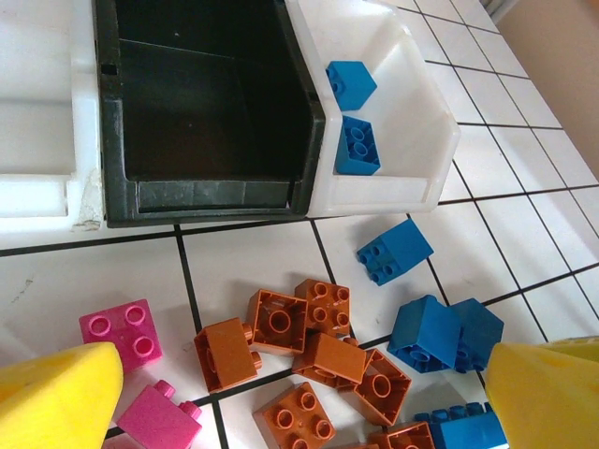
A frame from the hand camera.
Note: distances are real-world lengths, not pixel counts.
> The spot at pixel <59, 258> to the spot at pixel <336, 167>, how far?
205mm
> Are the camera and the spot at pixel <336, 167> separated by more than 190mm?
Yep
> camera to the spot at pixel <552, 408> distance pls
71mm
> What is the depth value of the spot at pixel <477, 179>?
402mm
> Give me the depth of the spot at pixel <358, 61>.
354mm
